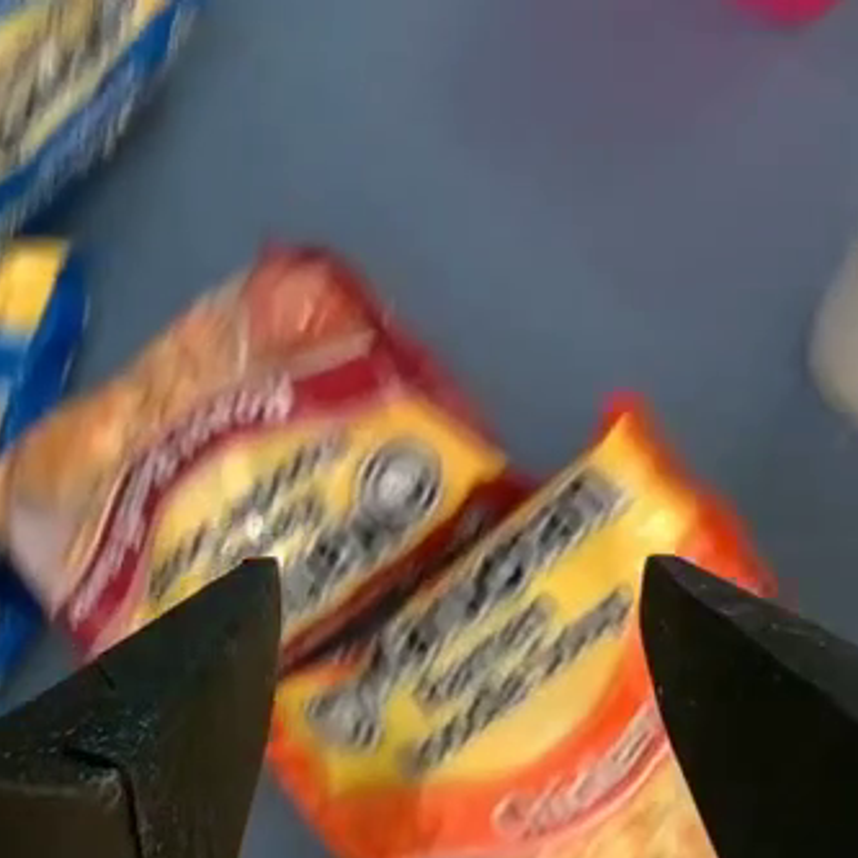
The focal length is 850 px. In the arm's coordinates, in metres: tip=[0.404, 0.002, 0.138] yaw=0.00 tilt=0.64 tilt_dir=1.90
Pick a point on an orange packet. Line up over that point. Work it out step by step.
Orange packet: at (575, 696)
Spot straight below the gripper: (542, 632)
Error right in the picture ~ 0.007 m
Error up in the picture ~ -0.014 m
Picture right, in the arm's axes = (cos(yaw), sin(yaw)) = (cos(0.00), sin(0.00)) = (1.000, 0.000)
Picture up, in the arm's axes = (-sin(yaw), cos(yaw)) = (0.000, 1.000)
Move = error right * picture right + error up * picture up = 0.007 * (1.000, 0.000) + (-0.014) * (0.000, 1.000) = (0.007, -0.014) m
Goal = tip + move = (0.404, 0.002) + (0.007, -0.014) = (0.411, -0.012) m
Distance to move = sqrt(0.007**2 + (-0.014)**2) = 0.016 m
Lined up before the move (within 0.02 m)? 0.016 < 0.02, so yes
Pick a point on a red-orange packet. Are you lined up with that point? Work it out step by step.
Red-orange packet: at (238, 503)
Spot straight below the gripper: (542, 632)
Error right in the picture ~ -0.079 m
Error up in the picture ~ 0.034 m
Picture right, in the arm's axes = (cos(yaw), sin(yaw)) = (cos(0.00), sin(0.00)) = (1.000, 0.000)
Picture up, in the arm's axes = (-sin(yaw), cos(yaw)) = (0.000, 1.000)
Move = error right * picture right + error up * picture up = -0.079 * (1.000, 0.000) + 0.034 * (0.000, 1.000) = (-0.079, 0.034) m
Goal = tip + move = (0.404, 0.002) + (-0.079, 0.034) = (0.325, 0.036) m
Distance to move = sqrt((-0.079)**2 + 0.034**2) = 0.086 m
Lined up (within 0.02 m)? 0.086 >= 0.02, so no
